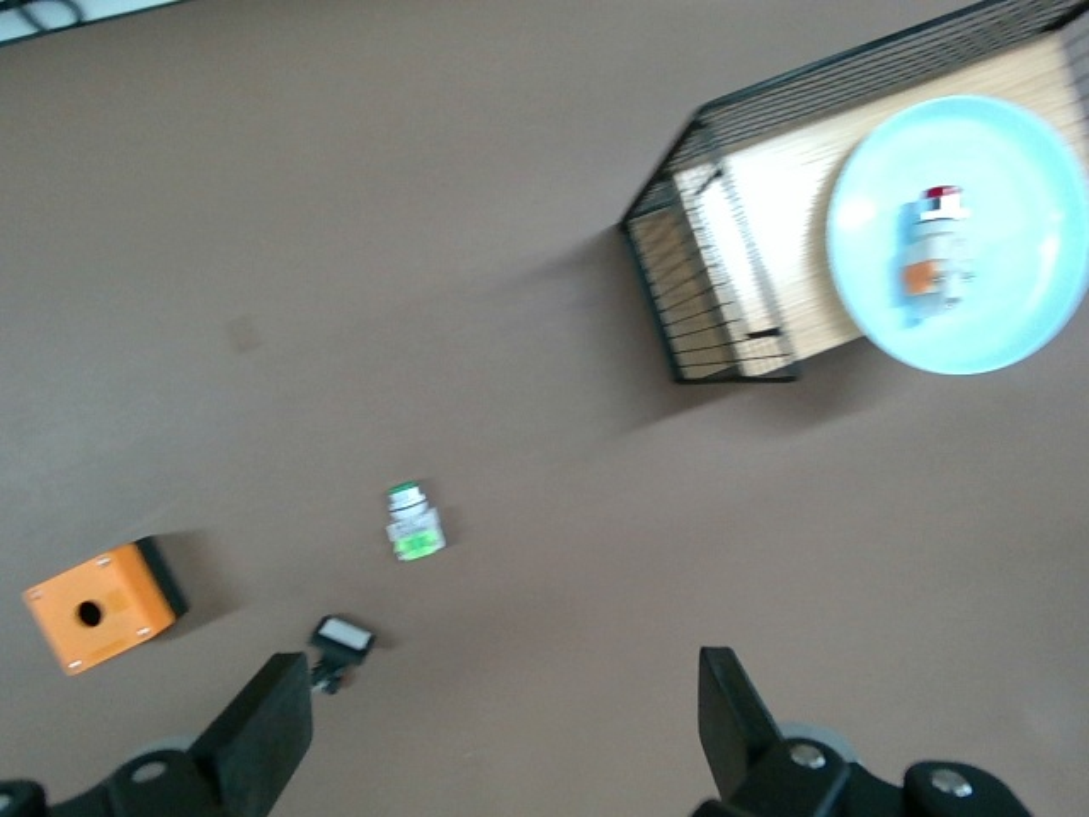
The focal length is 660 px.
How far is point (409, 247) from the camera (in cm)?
58.2
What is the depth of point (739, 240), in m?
0.436
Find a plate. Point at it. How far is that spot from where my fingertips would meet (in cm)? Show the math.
Where the fingertips would meet: at (508, 665), depth: about 16.4 cm
Plate: at (984, 145), depth: about 44.6 cm
Forward = object depth - fingertip depth = 44.6 - 16.4 = 28.2 cm
Right of the fingertips: about 30.7 cm
Down from the fingertips: about -24.7 cm
Straight-line distance = sqrt(forward^2 + right^2 + down^2) = sqrt(28.2^2 + 30.7^2 + (-24.7)^2) = 48.5 cm
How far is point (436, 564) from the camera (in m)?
0.599
